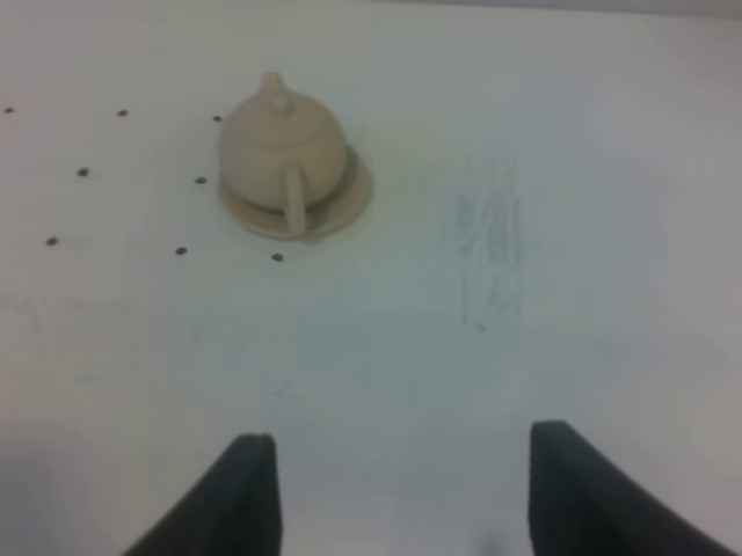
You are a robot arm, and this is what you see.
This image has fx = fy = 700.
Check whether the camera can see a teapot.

yes

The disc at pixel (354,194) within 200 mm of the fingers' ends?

no

